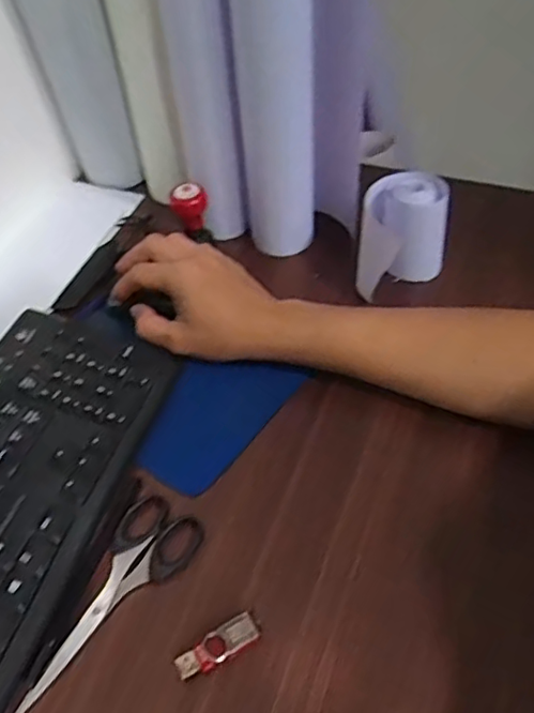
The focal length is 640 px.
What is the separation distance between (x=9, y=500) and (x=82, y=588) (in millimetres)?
81

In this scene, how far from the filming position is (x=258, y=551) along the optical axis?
42.4 centimetres

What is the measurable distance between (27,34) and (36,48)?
1.4 cm

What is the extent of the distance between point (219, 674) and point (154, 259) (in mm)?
323

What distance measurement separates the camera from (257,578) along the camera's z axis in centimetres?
41.2

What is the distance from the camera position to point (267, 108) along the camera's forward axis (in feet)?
1.76

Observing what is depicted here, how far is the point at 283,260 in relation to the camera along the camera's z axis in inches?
25.11

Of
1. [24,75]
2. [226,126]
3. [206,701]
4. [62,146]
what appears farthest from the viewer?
[62,146]

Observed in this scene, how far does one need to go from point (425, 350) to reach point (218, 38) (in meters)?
0.29

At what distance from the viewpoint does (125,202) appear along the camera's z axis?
2.308 ft

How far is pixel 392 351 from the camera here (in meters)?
0.49

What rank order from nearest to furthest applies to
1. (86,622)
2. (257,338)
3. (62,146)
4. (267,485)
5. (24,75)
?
(86,622) → (267,485) → (257,338) → (24,75) → (62,146)

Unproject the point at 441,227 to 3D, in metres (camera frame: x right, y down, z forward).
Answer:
(0.150, -0.111, 0.553)

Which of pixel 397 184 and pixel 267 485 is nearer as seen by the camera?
pixel 267 485

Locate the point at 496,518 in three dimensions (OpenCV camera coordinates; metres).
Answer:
(0.183, 0.129, 0.510)

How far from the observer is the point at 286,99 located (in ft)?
1.73

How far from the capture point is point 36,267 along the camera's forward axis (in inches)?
29.34

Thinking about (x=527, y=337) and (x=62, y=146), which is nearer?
(x=527, y=337)

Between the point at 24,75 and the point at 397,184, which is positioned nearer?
the point at 397,184

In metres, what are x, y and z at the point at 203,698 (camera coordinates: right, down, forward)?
(-0.037, 0.200, 0.371)

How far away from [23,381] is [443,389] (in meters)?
0.33

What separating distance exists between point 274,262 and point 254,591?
336 millimetres

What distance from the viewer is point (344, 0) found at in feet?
1.81
